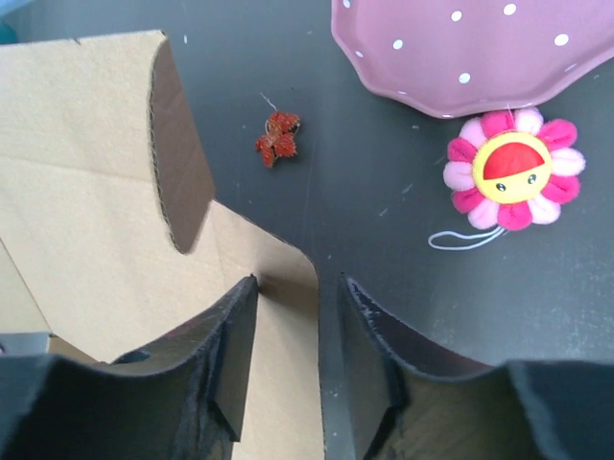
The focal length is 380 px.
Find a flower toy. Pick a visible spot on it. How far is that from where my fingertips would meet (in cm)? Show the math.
Where the fingertips would meet: at (297, 284), depth ≈ 14.9 cm
Flower toy: at (512, 170), depth ≈ 20.7 cm
Forward = object depth - fingertip depth = 20.7 - 14.9 = 5.8 cm
Right of the fingertips ≈ 11.8 cm
Down from the fingertips ≈ -5.5 cm
Total distance = √(forward² + right² + down²) = √(5.8² + 11.8² + (-5.5)²) = 14.3 cm
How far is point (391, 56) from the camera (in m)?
0.25
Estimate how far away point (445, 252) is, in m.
0.24
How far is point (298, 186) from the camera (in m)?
0.29
